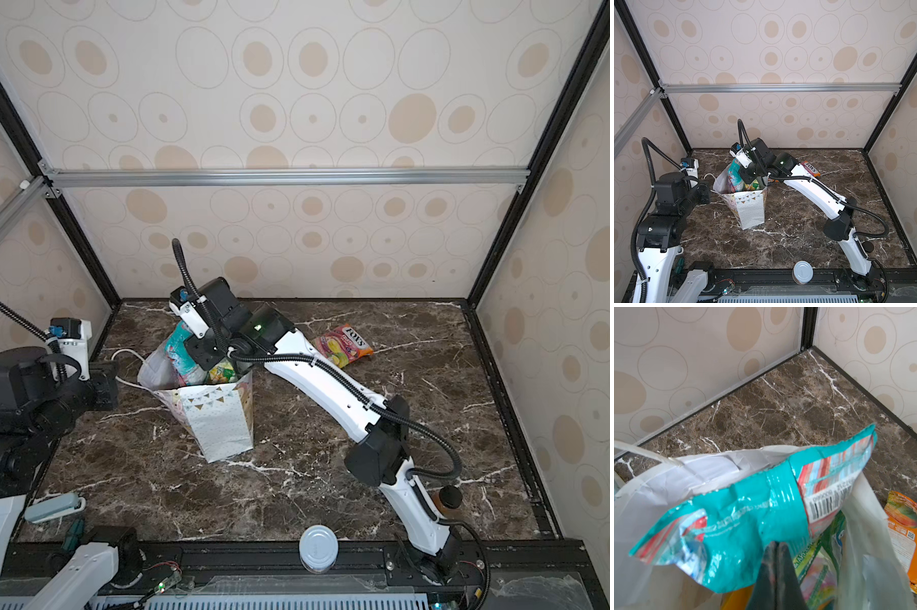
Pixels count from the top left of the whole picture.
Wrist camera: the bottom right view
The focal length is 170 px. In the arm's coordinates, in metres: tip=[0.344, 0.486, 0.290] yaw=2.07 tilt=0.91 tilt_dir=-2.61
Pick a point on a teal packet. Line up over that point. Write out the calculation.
Teal packet: pixel (744, 516)
Where the gripper would land: (780, 546)
Gap right in the picture ≈ -0.014 m
Gap up in the picture ≈ 0.016 m
Picture right, in the arm's axes = (cos(yaw), sin(yaw)) = (cos(2.07), sin(2.07)) = (-0.479, 0.878)
Picture up, in the arm's axes = (-sin(yaw), cos(yaw)) = (-0.878, -0.479)
Move = gap right × picture right + gap up × picture up = -0.014 × (-0.479, 0.878) + 0.016 × (-0.878, -0.479) = (-0.007, -0.020) m
Target = tip + move = (0.344, 0.486) + (-0.007, -0.020) = (0.337, 0.466) m
Distance to move = √((-0.007)² + (-0.020)²) = 0.021 m
Lined up before the move (within 0.02 m)? 0.021 ≥ 0.02, so no
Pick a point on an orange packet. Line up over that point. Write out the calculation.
Orange packet: pixel (914, 535)
Where the gripper would land: (780, 546)
Gap right in the picture ≈ 0.241 m
Gap up in the picture ≈ 0.014 m
Picture right, in the arm's axes = (cos(yaw), sin(yaw)) = (cos(2.07), sin(2.07)) = (-0.479, 0.878)
Picture up, in the arm's axes = (-sin(yaw), cos(yaw)) = (-0.878, -0.479)
Move = gap right × picture right + gap up × picture up = 0.241 × (-0.479, 0.878) + 0.014 × (-0.878, -0.479) = (-0.128, 0.205) m
Target = tip + move = (0.344, 0.486) + (-0.128, 0.205) = (0.216, 0.691) m
Distance to move = √((-0.128)² + 0.205²) = 0.242 m
Lined up before the move (within 0.02 m)? 0.242 ≥ 0.02, so no
